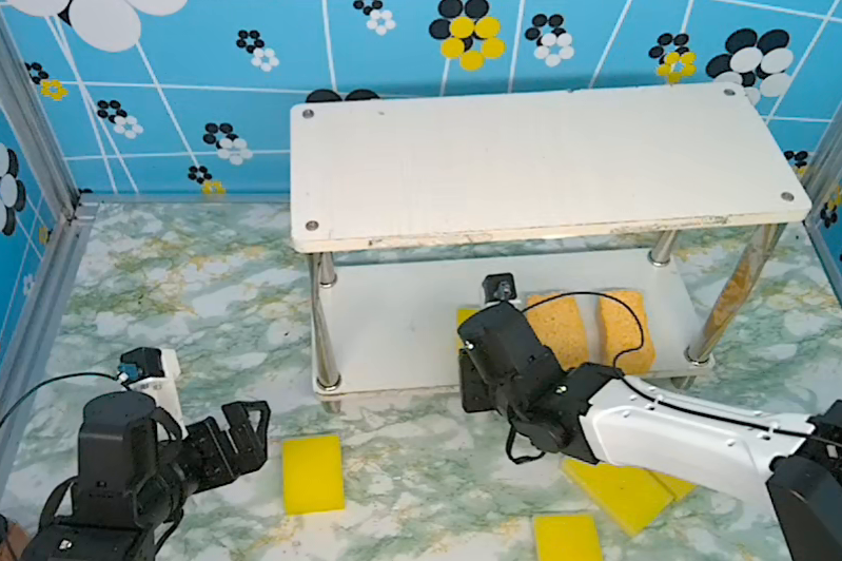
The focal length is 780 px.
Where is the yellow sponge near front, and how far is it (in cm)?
(570, 548), 89.5 cm
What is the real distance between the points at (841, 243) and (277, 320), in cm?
86.0
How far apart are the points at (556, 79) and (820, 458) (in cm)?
71.8
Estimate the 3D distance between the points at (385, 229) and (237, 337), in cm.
41.9
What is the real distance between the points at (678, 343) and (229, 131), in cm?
70.9
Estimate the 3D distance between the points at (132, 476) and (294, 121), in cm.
39.5
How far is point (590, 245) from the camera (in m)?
1.171
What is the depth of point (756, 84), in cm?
111.2
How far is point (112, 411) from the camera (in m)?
0.621
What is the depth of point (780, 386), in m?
1.010
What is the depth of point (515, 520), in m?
0.901
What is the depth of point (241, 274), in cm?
113.7
